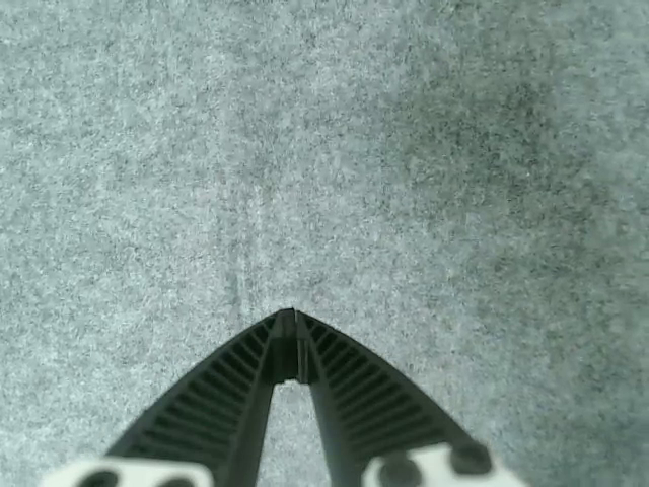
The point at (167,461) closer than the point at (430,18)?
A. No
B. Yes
B
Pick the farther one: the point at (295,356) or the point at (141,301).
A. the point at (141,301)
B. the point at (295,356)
A
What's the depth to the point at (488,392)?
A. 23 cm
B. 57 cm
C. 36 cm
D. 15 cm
A
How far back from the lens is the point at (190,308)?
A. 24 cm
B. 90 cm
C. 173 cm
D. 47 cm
A
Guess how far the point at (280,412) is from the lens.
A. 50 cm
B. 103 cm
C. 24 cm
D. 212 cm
C
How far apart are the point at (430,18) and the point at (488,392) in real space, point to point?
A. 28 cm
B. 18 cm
B
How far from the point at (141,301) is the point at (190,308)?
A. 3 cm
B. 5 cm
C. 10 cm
A
